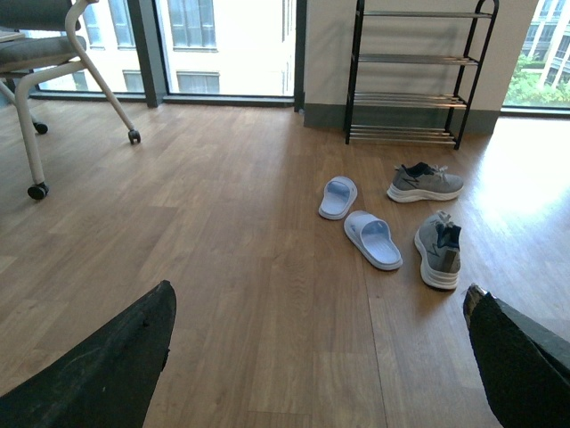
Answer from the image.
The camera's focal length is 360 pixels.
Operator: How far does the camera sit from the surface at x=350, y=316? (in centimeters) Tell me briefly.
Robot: Measured from the camera, the surface at x=350, y=316 is 75.0 cm away.
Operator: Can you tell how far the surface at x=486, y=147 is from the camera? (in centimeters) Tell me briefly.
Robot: From where the picture was taken, the surface at x=486, y=147 is about 149.0 cm away.
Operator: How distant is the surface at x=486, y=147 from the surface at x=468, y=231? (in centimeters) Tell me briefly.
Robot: The surface at x=468, y=231 and the surface at x=486, y=147 are 68.6 cm apart.
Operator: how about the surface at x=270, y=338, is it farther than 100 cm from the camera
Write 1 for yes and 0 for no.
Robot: 0
